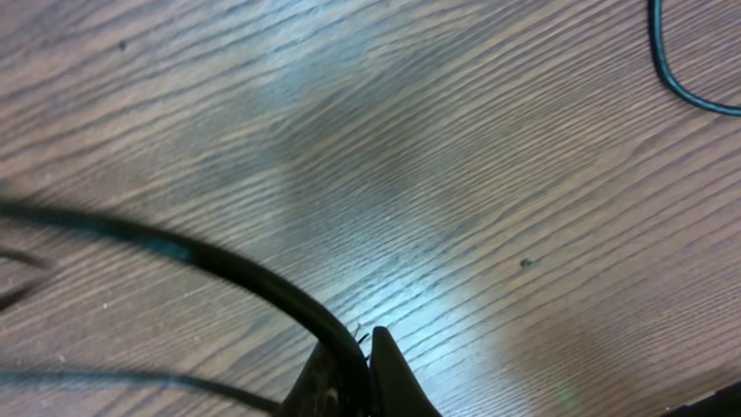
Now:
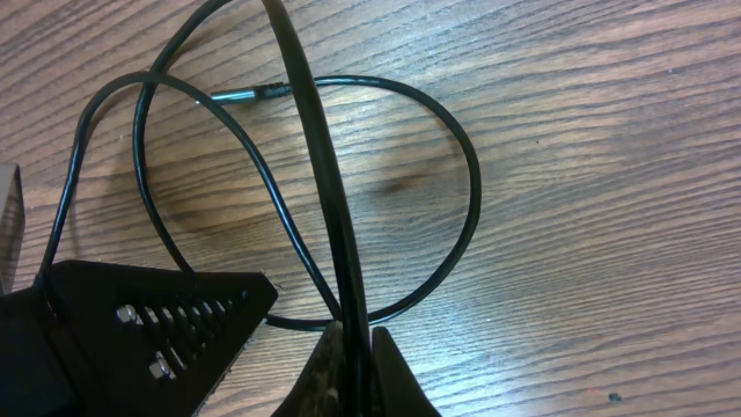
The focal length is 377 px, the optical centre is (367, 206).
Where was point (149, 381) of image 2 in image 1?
moved
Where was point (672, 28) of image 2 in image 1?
out of view
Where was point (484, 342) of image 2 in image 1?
[390, 243]
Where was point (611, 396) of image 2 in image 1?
[522, 263]
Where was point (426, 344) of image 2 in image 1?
[331, 263]
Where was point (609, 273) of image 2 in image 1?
[493, 137]
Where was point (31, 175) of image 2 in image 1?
out of view
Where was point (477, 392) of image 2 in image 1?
[396, 298]
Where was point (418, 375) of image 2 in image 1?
[334, 299]
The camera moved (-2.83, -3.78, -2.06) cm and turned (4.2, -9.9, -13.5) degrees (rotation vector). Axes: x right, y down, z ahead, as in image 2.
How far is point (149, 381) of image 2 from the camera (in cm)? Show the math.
Same point in image 1: it moved, so can't triangulate
Estimated depth ≈ 11.2 cm
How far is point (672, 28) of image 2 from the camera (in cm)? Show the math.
Same point in image 1: out of view, so can't triangulate
Estimated depth ≈ 17.1 cm
